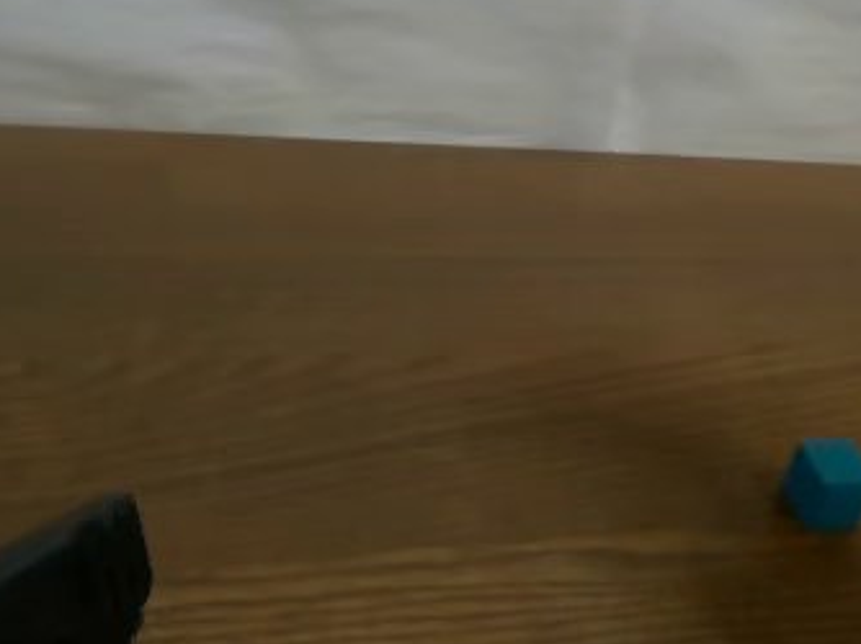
In the photo, the separate small blue plastic cube is found to the right of the gripper.
The forward offset of the separate small blue plastic cube from the gripper's fingertips along the approach axis is 0.20 meters.
